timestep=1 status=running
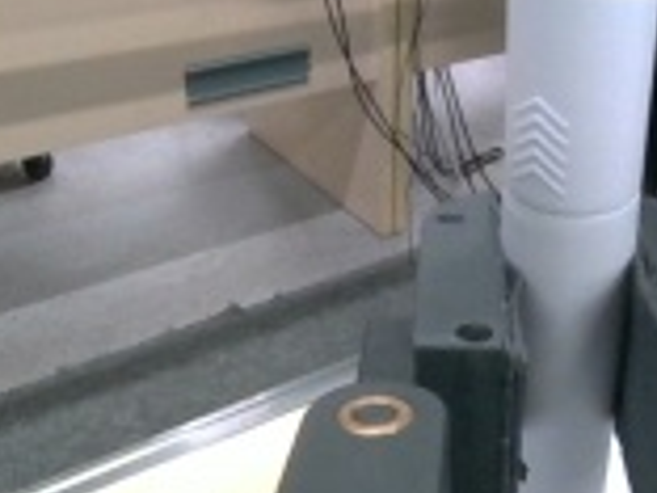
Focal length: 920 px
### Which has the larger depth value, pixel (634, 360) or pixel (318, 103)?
Pixel (318, 103).

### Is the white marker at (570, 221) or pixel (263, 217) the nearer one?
The white marker at (570, 221).

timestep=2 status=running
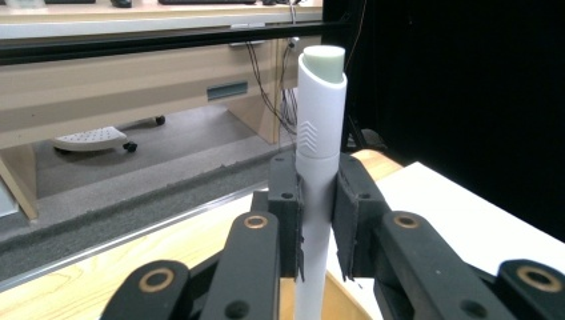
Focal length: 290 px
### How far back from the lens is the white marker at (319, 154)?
0.09 metres.

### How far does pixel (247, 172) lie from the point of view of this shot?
1.49 metres.

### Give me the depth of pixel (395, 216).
0.07 metres.

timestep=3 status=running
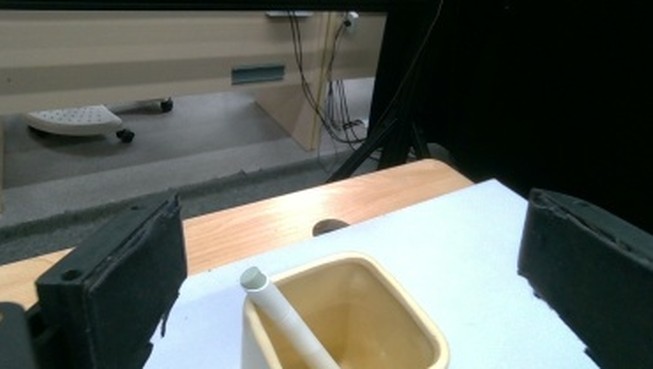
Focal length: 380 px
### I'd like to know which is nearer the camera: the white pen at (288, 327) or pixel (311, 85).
The white pen at (288, 327).

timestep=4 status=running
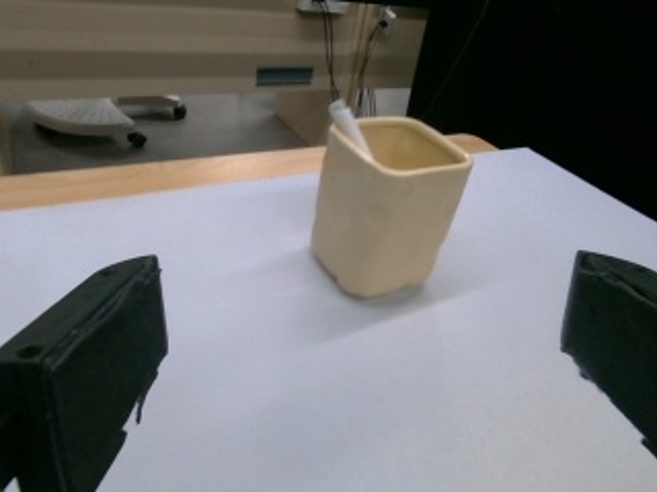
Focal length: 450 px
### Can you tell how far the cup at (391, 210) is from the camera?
0.28 metres.

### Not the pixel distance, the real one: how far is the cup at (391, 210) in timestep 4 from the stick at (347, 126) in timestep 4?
0.07 metres.

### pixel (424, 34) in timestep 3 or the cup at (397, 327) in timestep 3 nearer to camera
The cup at (397, 327) in timestep 3.

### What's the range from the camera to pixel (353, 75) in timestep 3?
1.64 metres.

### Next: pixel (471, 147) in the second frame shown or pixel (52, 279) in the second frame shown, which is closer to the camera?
Pixel (52, 279) in the second frame shown.

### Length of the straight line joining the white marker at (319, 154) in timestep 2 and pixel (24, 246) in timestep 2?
1.41 metres.

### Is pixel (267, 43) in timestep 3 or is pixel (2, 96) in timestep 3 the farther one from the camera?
Pixel (267, 43) in timestep 3.

